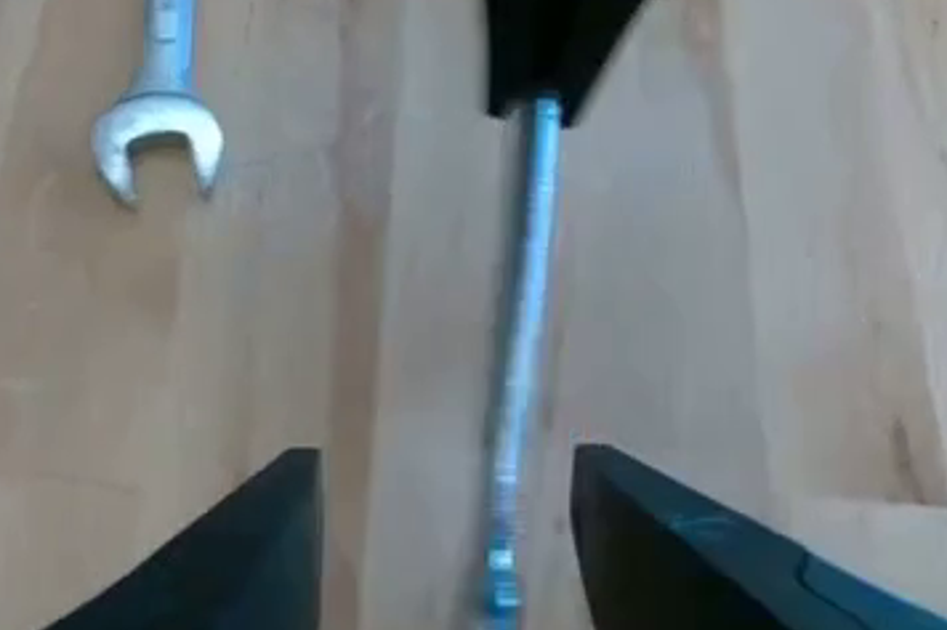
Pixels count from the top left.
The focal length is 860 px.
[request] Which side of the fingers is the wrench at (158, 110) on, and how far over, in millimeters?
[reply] Estimate: 60 millimeters to the left.
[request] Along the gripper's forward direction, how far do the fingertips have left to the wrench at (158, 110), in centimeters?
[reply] Estimated 10.6 centimeters.
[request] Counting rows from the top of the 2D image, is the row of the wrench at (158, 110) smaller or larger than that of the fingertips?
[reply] The row number is smaller for the wrench at (158, 110).
